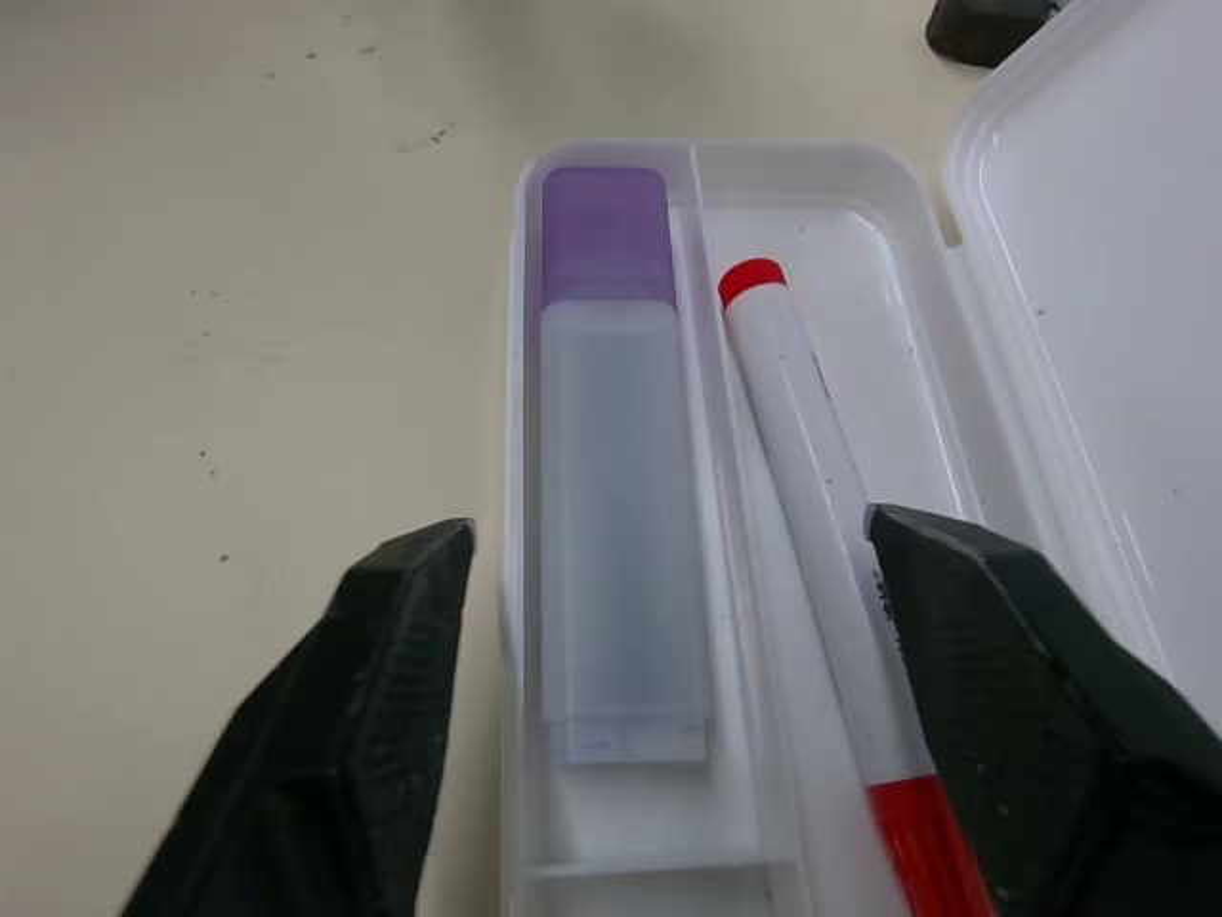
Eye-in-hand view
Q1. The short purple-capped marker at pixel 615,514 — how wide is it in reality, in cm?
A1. 2.6 centimeters.

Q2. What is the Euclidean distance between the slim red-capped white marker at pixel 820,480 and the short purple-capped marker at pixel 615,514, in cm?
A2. 3.5 centimeters.

